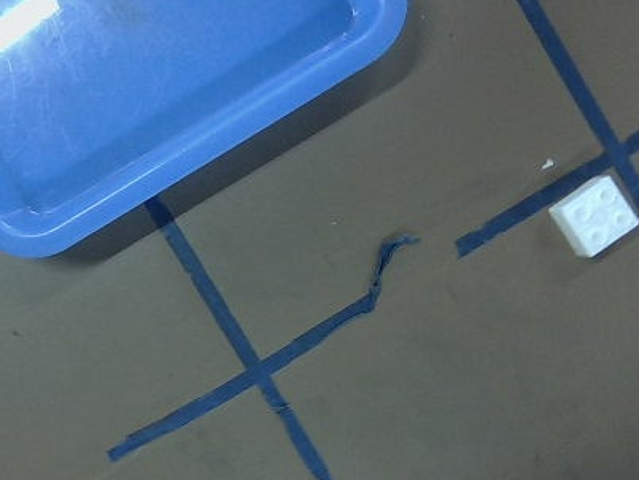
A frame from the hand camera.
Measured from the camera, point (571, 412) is 43.8cm away.
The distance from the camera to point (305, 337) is 42.8cm.
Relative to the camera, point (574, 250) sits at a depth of 43.5cm.
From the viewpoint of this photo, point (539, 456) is 43.8cm away.
